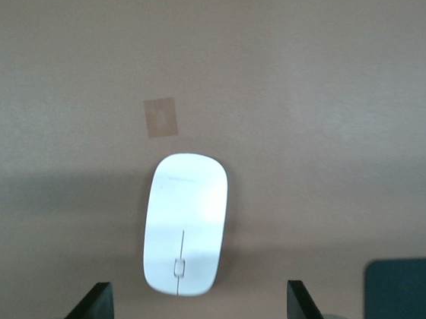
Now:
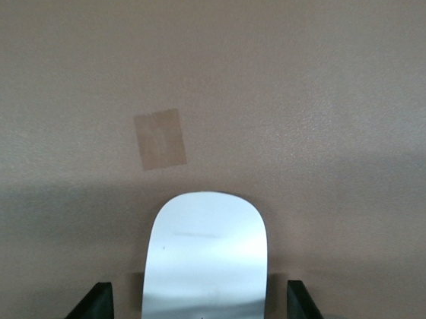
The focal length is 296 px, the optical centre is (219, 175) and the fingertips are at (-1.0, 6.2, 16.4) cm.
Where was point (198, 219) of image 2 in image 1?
[184, 171]
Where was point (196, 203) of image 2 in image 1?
[183, 160]
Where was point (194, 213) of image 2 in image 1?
[181, 166]
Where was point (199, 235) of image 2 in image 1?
[184, 179]
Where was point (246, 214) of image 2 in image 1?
[215, 170]
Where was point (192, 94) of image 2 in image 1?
[183, 88]
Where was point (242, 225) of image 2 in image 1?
[211, 175]
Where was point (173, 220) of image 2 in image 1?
[168, 170]
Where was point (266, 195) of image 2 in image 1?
[231, 159]
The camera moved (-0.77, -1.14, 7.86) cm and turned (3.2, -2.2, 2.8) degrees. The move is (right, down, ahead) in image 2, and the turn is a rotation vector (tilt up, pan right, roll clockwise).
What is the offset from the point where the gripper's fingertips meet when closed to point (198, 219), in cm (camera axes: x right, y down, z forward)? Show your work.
Match in image 1: (184, 171)
Lens distortion: small
Corrected for the turn = (184, 171) rotated by (-3.2, 2.2, -2.8) degrees = (196, 189)
Shift in y = 189 - 219 = -30 px
Pixels from centre = 189 - 175 = 14 px
Depth = (focal length * move down - pixels from centre * move ahead) / shift = (296 * (-1.14) - 14 * 7.86) / (-30) = (-337.44 - 110.04) / (-30) = -447.48 / (-30) = 14.9 cm
Right of the camera = (x - centre x) * depth / focal length = (198 - 219) * 14.9 / 296 = -1.1 cm
Down from the camera = (y - centre y) * depth / focal length = (219 - 175) * 14.9 / 296 = 2.2 cm
Offset = (right, down, depth) - fingertips = (-1.1, 2.2, 14.9) - (-1.0, 6.2, 16.4) = (-0.1, -4.0, -1.5) cm
Between the fingers? no
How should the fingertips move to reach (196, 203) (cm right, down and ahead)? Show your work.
Match in image 1: (183, 160)
Lens distortion: small
Corrected for the turn = (183, 160) rotated by (-3.2, 2.2, -2.8) degrees = (194, 178)
Shift in y = 178 - 203 = -25 px
Pixels from centre = 178 - 175 = 3 px
Depth = (focal length * move down - pixels from centre * move ahead) / shift = (296 * (-1.14) - 3 * 7.86) / (-25) = (-337.44 - 23.58) / (-25) = -361.02 / (-25) = 14.4 cm
Right of the camera = (x - centre x) * depth / focal length = (196 - 219) * 14.4 / 296 = -1.1 cm
Down from the camera = (y - centre y) * depth / focal length = (203 - 175) * 14.4 / 296 = 1.4 cm
Offset = (right, down, depth) - fingertips = (-1.1, 1.4, 14.4) - (-1.0, 6.2, 16.4) = (-0.1, -4.8, -2.0) cm
Between the fingers? no
